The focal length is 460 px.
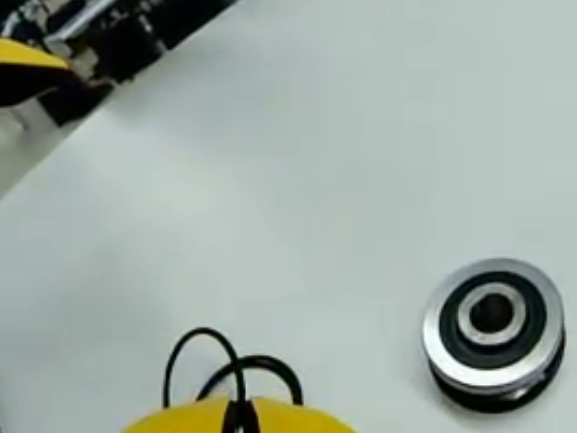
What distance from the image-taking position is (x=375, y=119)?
24.2cm

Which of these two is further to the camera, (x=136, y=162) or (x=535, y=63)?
(x=136, y=162)

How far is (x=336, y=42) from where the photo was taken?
34.0 cm

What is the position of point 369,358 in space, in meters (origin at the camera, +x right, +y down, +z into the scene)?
(0.028, 0.048, 0.147)

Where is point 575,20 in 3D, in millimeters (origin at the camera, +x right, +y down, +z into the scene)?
(179, -112, 219)

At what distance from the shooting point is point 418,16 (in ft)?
1.018

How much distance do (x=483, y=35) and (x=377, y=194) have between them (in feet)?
0.464

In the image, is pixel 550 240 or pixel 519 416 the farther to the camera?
pixel 550 240

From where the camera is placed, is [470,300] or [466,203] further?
[466,203]

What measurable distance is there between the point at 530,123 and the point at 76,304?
0.846 feet

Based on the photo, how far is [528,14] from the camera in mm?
248

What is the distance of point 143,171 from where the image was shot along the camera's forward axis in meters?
0.328

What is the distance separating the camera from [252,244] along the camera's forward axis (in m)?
0.214

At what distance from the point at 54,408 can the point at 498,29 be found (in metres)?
0.331

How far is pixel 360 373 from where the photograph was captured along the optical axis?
0.474ft

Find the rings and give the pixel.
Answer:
(229, 373)

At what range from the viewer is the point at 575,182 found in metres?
0.153

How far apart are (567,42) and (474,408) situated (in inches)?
8.11
